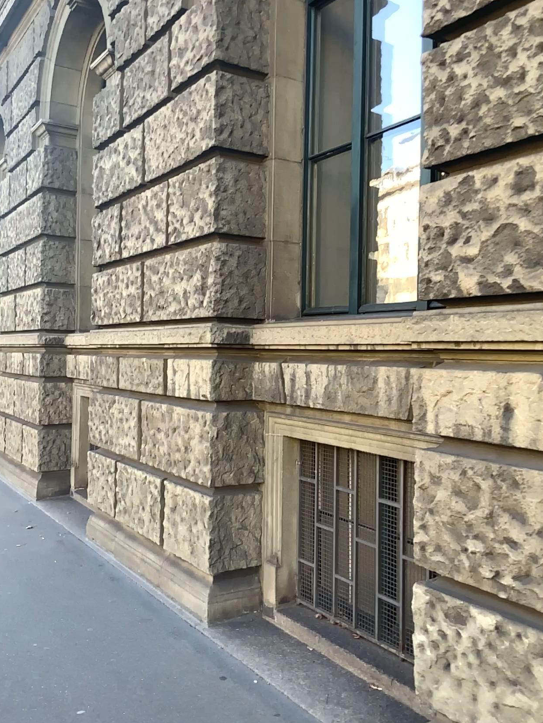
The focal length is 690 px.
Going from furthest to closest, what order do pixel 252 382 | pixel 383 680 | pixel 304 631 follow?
pixel 252 382 > pixel 304 631 > pixel 383 680

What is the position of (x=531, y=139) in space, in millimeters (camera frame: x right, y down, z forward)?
(850, -728, 2258)

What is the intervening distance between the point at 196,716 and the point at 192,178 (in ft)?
10.1

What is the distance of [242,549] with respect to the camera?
166 inches

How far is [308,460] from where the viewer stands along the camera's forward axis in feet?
13.5

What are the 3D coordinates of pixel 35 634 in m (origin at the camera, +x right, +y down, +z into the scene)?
(-1.32, 1.52, 3.89)

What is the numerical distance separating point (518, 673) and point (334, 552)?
68.5 inches

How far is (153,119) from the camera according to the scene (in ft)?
15.9

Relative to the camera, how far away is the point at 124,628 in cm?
402

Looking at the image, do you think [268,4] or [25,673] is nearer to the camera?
[25,673]

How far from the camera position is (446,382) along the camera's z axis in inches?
102

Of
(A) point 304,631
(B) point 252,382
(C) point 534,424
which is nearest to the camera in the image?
(C) point 534,424

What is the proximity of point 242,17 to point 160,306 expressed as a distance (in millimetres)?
1896

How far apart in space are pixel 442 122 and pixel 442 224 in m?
0.38

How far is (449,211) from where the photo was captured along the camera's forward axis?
253 centimetres

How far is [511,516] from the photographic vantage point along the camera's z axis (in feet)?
7.59

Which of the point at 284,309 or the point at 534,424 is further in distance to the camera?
the point at 284,309

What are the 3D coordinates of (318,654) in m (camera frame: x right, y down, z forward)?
(0.24, 1.52, 3.65)

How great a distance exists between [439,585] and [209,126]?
9.95ft

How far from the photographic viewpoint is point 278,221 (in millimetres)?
4312

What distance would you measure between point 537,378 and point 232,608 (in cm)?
264

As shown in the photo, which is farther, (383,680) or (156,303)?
(156,303)

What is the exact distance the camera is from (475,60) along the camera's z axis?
96.2 inches
